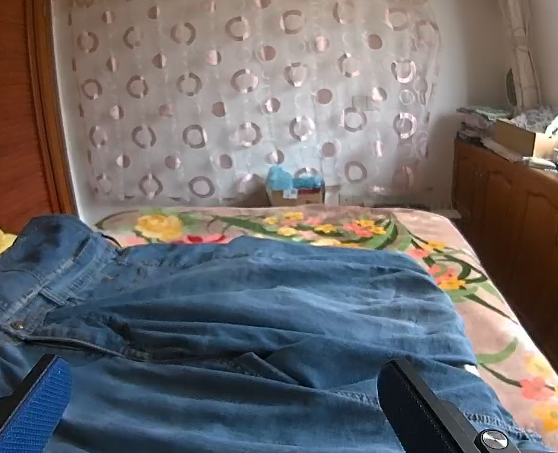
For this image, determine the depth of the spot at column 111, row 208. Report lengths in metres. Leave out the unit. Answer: 1.98
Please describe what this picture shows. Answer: A blue denim garment lies across a bed with floral bedding, between the two jaws of a gripper, with a patterned curtain behind and wooden cabinets to the right.
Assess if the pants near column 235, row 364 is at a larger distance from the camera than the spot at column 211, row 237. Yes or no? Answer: no
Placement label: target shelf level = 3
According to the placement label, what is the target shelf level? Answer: Level 3
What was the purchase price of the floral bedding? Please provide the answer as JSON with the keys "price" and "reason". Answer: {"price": null, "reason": "The price cannot be determined from the photo."}
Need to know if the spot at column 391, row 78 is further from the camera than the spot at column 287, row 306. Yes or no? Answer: yes
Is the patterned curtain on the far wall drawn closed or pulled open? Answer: Drawn closed
